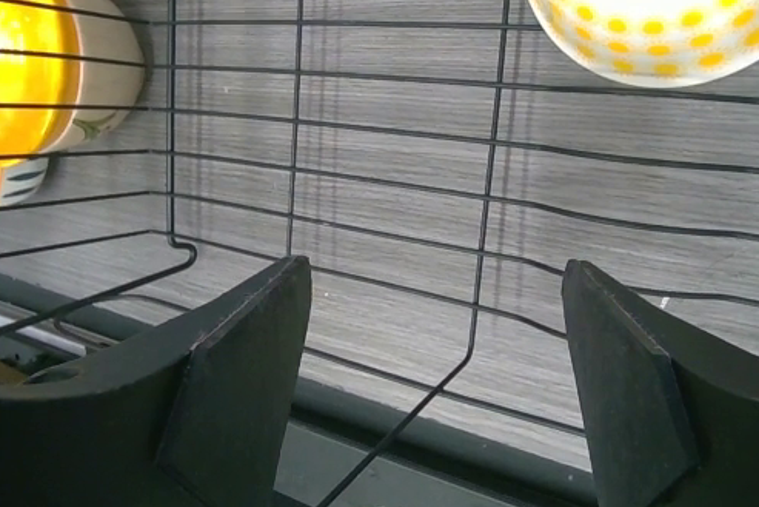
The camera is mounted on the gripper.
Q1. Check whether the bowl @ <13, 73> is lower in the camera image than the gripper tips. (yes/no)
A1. No

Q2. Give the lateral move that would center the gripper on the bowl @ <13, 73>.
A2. 25.0 centimeters left

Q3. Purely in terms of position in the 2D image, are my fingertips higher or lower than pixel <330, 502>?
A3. Higher

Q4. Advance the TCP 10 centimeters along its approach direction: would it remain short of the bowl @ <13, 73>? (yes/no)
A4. Yes

